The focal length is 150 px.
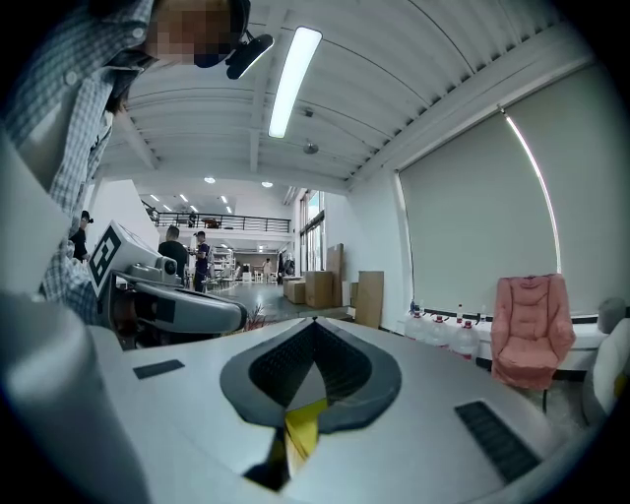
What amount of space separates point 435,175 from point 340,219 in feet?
6.957

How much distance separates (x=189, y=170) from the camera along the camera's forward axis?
1885mm

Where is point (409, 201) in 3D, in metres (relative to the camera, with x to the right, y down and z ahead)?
(1.326, -0.663, 1.867)

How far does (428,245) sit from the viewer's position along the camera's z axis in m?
1.612

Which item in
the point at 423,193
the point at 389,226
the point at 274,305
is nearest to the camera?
the point at 423,193

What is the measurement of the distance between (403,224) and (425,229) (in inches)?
12.73

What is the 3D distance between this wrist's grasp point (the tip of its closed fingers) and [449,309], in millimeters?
2027

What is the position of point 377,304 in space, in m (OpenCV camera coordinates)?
(0.920, 0.858, 2.082)

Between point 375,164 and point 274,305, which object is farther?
point 274,305

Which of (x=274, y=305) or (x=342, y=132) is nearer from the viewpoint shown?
(x=342, y=132)

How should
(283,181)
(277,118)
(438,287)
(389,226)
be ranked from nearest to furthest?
(277,118)
(438,287)
(389,226)
(283,181)

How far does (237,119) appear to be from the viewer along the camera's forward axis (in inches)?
52.82

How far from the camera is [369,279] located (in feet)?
7.663

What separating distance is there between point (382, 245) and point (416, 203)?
2.559 feet

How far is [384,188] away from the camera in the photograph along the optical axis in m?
2.091

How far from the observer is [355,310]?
8.156 ft

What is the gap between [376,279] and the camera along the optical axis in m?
2.199

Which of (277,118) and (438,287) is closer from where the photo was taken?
(277,118)

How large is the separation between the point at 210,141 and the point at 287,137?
1143mm

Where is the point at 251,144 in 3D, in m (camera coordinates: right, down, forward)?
(-0.843, -1.346, 1.615)

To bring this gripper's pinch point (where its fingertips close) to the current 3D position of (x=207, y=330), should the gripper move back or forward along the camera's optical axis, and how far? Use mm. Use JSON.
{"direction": "back", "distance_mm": 22}

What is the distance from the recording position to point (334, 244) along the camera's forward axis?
354.9 centimetres

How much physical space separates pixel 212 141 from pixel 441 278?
3505 mm

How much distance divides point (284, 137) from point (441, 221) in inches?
89.73

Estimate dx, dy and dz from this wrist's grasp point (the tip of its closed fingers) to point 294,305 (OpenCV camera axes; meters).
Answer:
(-0.429, 1.106, 2.755)

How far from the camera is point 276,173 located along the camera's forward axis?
94.54 inches

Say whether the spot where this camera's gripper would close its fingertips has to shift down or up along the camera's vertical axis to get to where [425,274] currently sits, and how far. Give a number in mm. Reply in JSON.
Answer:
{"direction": "down", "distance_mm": 280}
